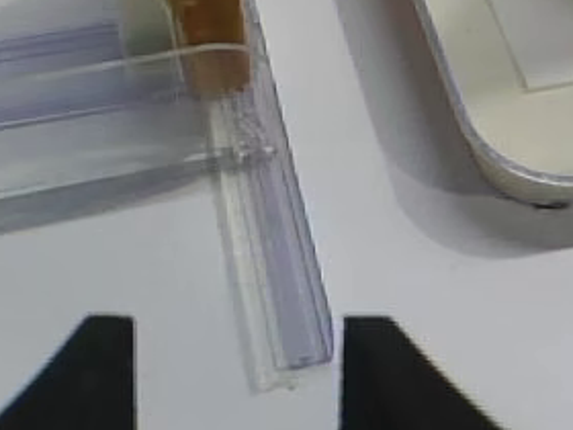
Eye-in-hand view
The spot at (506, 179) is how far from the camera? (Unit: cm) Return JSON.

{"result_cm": 31.5}

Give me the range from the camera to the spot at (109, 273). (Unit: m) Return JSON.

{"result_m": 0.317}

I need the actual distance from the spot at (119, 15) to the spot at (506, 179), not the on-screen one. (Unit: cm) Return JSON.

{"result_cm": 13.2}

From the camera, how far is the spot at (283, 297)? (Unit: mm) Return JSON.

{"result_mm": 312}

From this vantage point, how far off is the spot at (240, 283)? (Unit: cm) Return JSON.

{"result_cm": 31.5}

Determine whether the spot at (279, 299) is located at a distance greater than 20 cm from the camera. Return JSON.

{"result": true}

